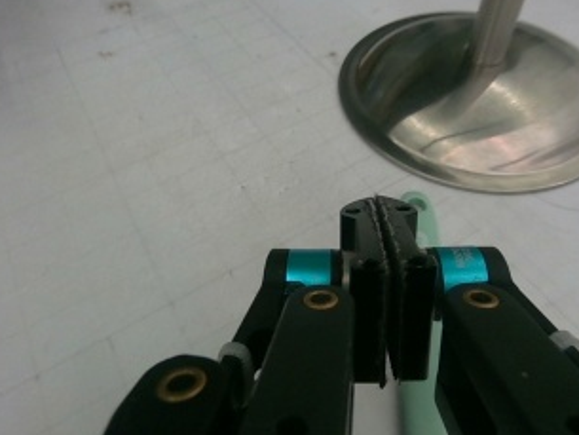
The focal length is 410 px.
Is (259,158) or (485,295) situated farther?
(259,158)

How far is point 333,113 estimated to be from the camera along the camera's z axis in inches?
8.34

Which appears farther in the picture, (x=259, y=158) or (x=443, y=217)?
(x=259, y=158)

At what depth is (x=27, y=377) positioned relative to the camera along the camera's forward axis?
0.480 feet

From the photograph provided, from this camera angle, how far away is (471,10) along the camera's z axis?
262mm

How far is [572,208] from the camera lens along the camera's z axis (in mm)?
164

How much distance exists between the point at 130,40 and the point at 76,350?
19.6 cm

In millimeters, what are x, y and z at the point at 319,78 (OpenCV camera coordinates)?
(18, -77, 230)

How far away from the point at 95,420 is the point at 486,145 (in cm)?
18.7

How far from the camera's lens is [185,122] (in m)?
0.217

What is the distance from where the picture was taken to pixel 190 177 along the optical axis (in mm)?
193

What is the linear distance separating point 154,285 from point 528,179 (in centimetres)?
16.1

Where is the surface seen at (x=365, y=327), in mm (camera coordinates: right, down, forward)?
(14, 20, 74)

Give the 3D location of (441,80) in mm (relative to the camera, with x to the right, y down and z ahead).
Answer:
(81, -73, 213)

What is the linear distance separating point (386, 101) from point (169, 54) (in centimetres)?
13.4

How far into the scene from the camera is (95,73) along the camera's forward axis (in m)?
0.248

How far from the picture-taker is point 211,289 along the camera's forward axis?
0.521 feet

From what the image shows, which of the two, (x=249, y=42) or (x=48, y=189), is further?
(x=249, y=42)

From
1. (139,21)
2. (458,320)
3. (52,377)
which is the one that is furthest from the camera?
(139,21)

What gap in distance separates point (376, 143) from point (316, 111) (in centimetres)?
3.9

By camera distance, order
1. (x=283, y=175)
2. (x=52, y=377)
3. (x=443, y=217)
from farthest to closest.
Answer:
(x=283, y=175)
(x=443, y=217)
(x=52, y=377)

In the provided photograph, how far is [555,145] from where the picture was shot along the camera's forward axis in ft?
0.586

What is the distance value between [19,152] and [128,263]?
0.094 meters
